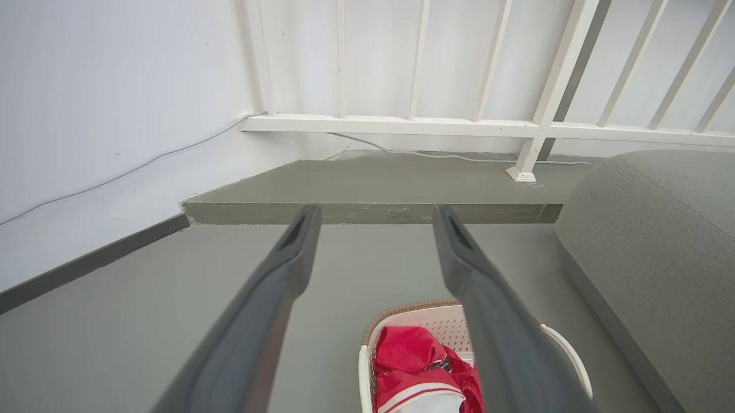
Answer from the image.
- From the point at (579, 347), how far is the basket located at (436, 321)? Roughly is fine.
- 311 mm
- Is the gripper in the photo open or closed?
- The gripper is open.
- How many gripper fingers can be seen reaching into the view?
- Two fingers
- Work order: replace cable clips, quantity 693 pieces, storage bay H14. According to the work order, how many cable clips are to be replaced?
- 693 pieces
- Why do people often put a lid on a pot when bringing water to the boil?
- A lid keeps the heat in, so the water boils faster.
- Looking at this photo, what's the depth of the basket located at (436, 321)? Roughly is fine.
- 467 mm
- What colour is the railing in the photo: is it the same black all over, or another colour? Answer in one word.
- White
